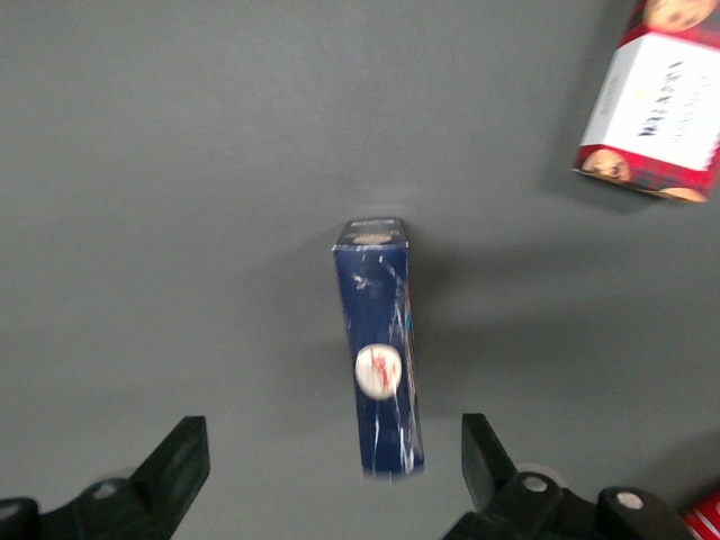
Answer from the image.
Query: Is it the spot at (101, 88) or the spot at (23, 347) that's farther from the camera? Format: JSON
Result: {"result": "spot at (23, 347)"}
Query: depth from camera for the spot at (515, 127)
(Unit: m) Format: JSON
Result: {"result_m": 0.289}
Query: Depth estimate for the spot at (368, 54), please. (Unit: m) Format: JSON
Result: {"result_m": 0.283}
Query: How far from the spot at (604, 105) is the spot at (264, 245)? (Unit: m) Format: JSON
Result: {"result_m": 0.242}
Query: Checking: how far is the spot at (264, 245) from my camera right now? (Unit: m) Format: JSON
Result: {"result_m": 0.321}
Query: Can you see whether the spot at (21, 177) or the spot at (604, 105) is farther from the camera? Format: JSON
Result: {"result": "spot at (21, 177)"}
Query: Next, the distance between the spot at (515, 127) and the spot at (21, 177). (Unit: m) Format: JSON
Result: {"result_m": 0.354}
